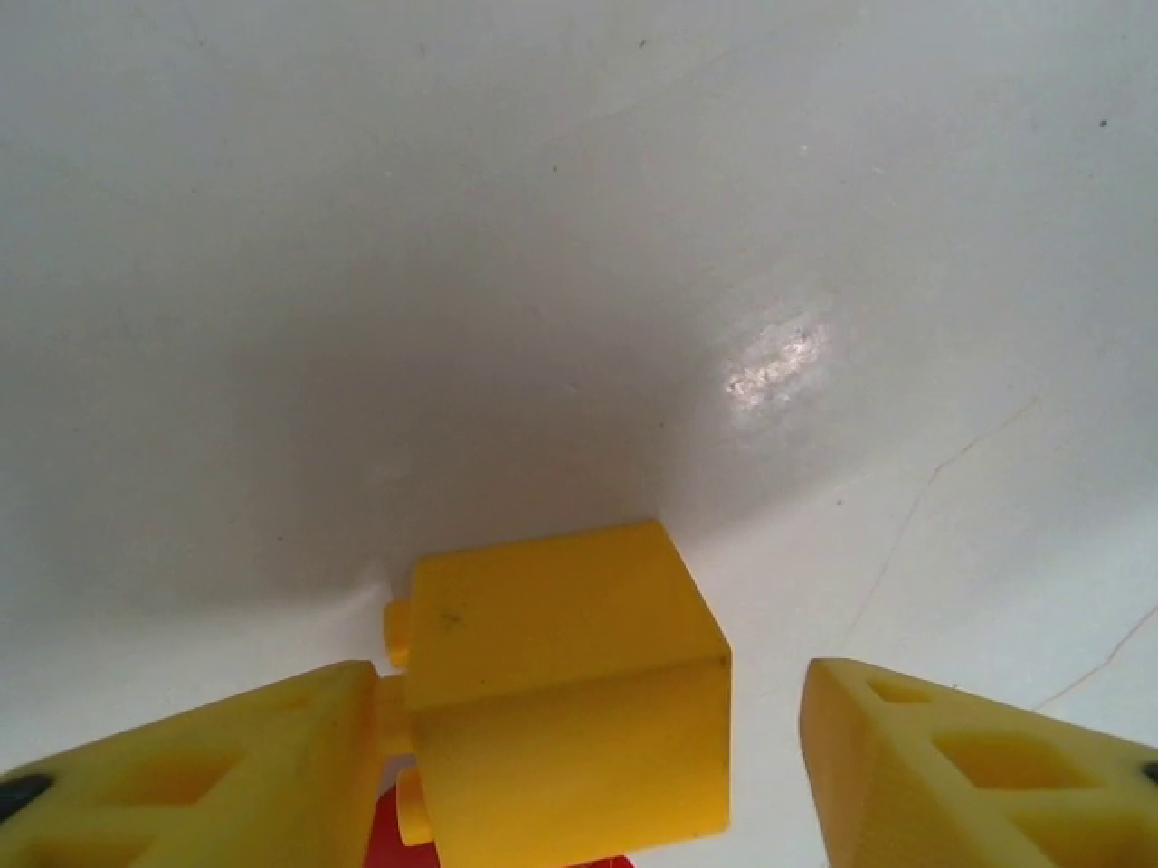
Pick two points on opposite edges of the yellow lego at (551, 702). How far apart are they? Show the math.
Actual size ≈ 3.7 cm
Endpoints: (405, 725), (729, 675)
Size in pixels = √((729 − 405)² + (725 − 675)²) = 328 px
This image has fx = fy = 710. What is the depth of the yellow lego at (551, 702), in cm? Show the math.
Depth = focal length × actual size ÷ size in pixels = 710 × 3.7 ÷ 328 = 8.0 cm
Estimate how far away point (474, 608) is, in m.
0.093
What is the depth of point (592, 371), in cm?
10.0
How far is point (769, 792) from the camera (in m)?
0.141
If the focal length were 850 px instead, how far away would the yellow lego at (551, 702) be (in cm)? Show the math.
Depth = focal length × actual size ÷ size in pixels = 850 × 3.7 ÷ 328 = 9.6 cm
